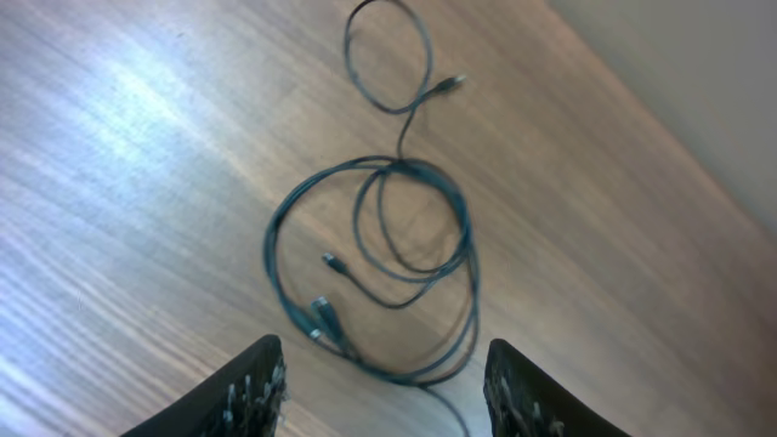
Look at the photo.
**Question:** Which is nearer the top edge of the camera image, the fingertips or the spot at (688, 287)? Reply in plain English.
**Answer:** The spot at (688, 287) is closer to the top edge than the fingertips.

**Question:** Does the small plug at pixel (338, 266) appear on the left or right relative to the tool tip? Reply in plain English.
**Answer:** With the gripper as reference, the small plug at pixel (338, 266) sits to the left.

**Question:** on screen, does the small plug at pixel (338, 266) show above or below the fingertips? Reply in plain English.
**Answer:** The small plug at pixel (338, 266) appears above the fingertips in the picture.

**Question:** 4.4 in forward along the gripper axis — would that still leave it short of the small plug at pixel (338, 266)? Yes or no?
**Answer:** Yes.

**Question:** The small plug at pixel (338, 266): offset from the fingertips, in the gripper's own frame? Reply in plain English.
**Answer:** In the end effector's own frame, reaching the small plug at pixel (338, 266) takes a move of 1.8 in left, 4.8 in down and 9.0 in forward.

